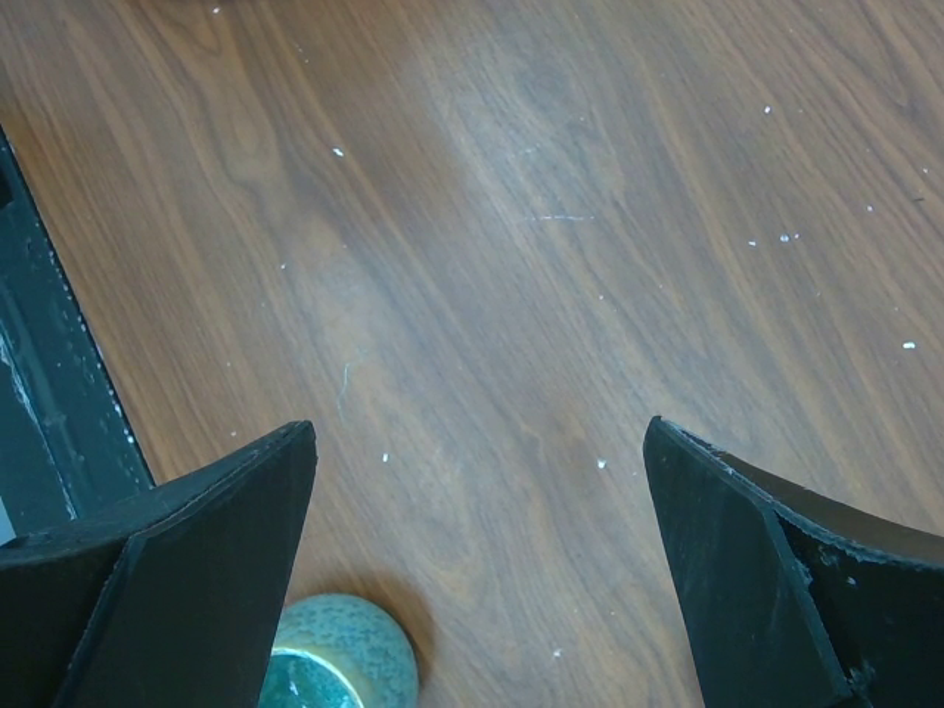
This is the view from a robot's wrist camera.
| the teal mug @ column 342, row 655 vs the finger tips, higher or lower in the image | Lower |
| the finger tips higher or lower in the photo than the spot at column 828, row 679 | Higher |
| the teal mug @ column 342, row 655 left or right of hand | Left |
